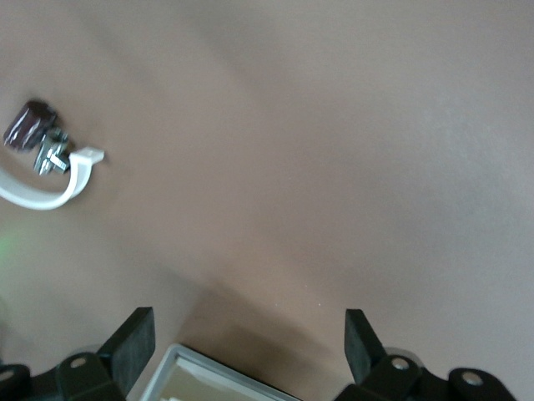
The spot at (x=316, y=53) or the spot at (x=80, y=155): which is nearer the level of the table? The spot at (x=316, y=53)
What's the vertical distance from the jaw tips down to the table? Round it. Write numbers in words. Twenty centimetres
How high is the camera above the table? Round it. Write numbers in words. Thirty-one centimetres
